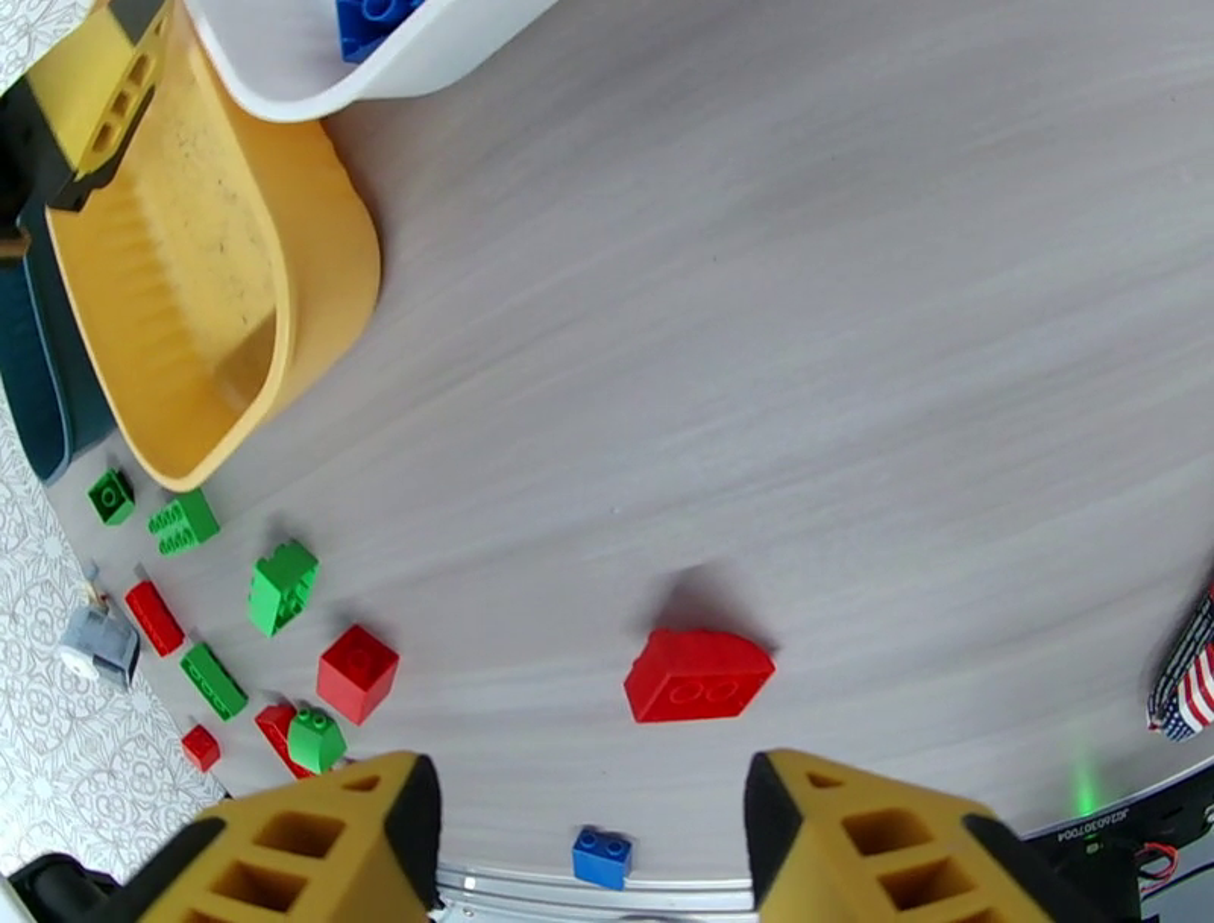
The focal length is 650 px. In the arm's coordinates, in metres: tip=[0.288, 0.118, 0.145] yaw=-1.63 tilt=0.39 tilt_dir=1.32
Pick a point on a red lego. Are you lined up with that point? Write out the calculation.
Red lego: pixel (689, 674)
Spot straight below the gripper: (762, 465)
Gap right in the picture ≈ -0.013 m
Gap up in the picture ≈ -0.069 m
Picture right, in the arm's axes = (cos(yaw), sin(yaw)) = (cos(-1.63), sin(-1.63)) = (-0.059, -0.998)
Picture up, in the arm's axes = (-sin(yaw), cos(yaw)) = (0.998, -0.059)
Move = gap right × picture right + gap up × picture up = -0.013 × (-0.059, -0.998) + (-0.069) × (0.998, -0.059) = (-0.068, 0.017) m
Target = tip + move = (0.288, 0.118) + (-0.068, 0.017) = (0.220, 0.135) m
Length of the move = √((-0.068)² + 0.017²) = 0.070 m
Lined up (within 0.02 m)? 0.070 ≥ 0.02, so no
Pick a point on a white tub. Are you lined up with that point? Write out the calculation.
White tub: pixel (275, 52)
Spot straight below the gripper: (762, 465)
Gap right in the picture ≈ -0.150 m
Gap up in the picture ≈ 0.147 m
Picture right, in the arm's axes = (cos(yaw), sin(yaw)) = (cos(-1.63), sin(-1.63)) = (-0.059, -0.998)
Picture up, in the arm's axes = (-sin(yaw), cos(yaw)) = (0.998, -0.059)
Move = gap right × picture right + gap up × picture up = -0.150 × (-0.059, -0.998) + 0.147 × (0.998, -0.059) = (0.156, 0.141) m
Target = tip + move = (0.288, 0.118) + (0.156, 0.141) = (0.444, 0.259) m
Length of the move = √(0.156² + 0.141²) = 0.210 m
Lined up (within 0.02 m)? 0.210 ≥ 0.02, so no
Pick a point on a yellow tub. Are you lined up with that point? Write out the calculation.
Yellow tub: pixel (220, 267)
Spot straight below the gripper: (762, 465)
Gap right in the picture ≈ -0.246 m
Gap up in the picture ≈ 0.071 m
Picture right, in the arm's axes = (cos(yaw), sin(yaw)) = (cos(-1.63), sin(-1.63)) = (-0.059, -0.998)
Picture up, in the arm's axes = (-sin(yaw), cos(yaw)) = (0.998, -0.059)
Move = gap right × picture right + gap up × picture up = -0.246 × (-0.059, -0.998) + 0.071 × (0.998, -0.059) = (0.085, 0.241) m
Target = tip + move = (0.288, 0.118) + (0.085, 0.241) = (0.373, 0.359) m
Length of the move = √(0.085² + 0.241²) = 0.256 m
Lined up (within 0.02 m)? 0.256 ≥ 0.02, so no
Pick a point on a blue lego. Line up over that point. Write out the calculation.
Blue lego: pixel (600, 853)
Spot straight below the gripper: (762, 465)
Gap right in the picture ≈ -0.056 m
Gap up in the picture ≈ -0.239 m
Picture right, in the arm's axes = (cos(yaw), sin(yaw)) = (cos(-1.63), sin(-1.63)) = (-0.059, -0.998)
Picture up, in the arm's axes = (-sin(yaw), cos(yaw)) = (0.998, -0.059)
Move = gap right × picture right + gap up × picture up = -0.056 × (-0.059, -0.998) + (-0.239) × (0.998, -0.059) = (-0.235, 0.070) m
Target = tip + move = (0.288, 0.118) + (-0.235, 0.070) = (0.053, 0.188) m
Length of the move = √((-0.235)² + 0.070²) = 0.245 m
Lined up before the move (within 0.02 m)? 0.245 ≥ 0.02, so no
